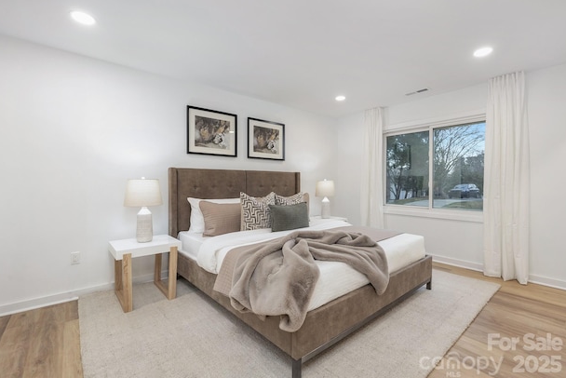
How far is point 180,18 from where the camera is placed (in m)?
2.09

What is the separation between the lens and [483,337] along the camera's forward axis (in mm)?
1994

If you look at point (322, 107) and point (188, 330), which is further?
point (322, 107)

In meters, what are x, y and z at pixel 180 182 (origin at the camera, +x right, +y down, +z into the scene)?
(-1.25, -0.07, 3.22)

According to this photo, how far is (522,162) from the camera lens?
10.2 ft

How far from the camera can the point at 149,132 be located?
312 cm

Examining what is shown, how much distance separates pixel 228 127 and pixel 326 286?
2732mm

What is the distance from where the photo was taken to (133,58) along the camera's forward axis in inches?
108

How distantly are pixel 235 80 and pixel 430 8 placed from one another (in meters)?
2.20

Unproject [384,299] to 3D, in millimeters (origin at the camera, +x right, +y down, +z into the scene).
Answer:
(860, 929, 2200)

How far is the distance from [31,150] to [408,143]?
489 cm

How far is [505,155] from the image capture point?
3.18 metres

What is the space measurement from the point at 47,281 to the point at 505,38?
4.86m

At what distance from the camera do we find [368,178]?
4.64 m

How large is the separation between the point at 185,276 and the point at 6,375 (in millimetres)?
1410

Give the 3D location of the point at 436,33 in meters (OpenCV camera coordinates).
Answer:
(1.33, -1.36, 2.27)

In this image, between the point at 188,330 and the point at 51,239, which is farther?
the point at 51,239

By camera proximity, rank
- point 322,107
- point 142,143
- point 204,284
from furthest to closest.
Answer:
point 322,107, point 142,143, point 204,284

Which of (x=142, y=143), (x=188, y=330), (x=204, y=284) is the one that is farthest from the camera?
(x=142, y=143)

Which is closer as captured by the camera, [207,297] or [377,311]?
[377,311]

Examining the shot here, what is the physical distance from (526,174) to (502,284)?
1.32 meters

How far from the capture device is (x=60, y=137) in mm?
2598

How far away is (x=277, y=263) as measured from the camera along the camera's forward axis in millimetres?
1784
